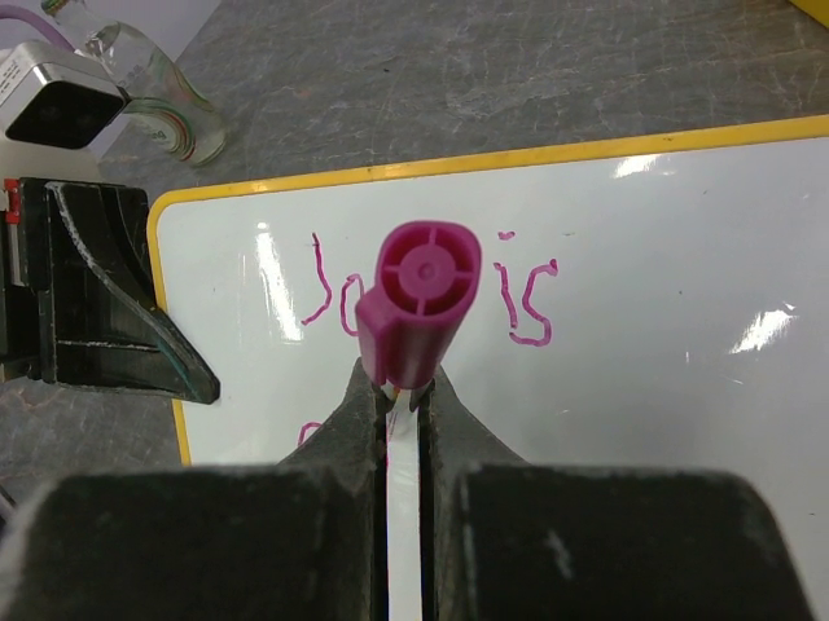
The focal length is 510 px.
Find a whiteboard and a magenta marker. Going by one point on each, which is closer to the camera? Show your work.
Whiteboard: at (671, 348), depth ~ 16.3 cm
Magenta marker: at (428, 274), depth ~ 6.1 cm
Compare the depths: 6.1 < 16.3
Closer: magenta marker
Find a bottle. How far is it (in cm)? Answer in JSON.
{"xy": [169, 109], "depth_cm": 45.4}
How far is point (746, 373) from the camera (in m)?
0.156
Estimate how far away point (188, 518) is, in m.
0.034
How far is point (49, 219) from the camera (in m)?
0.234
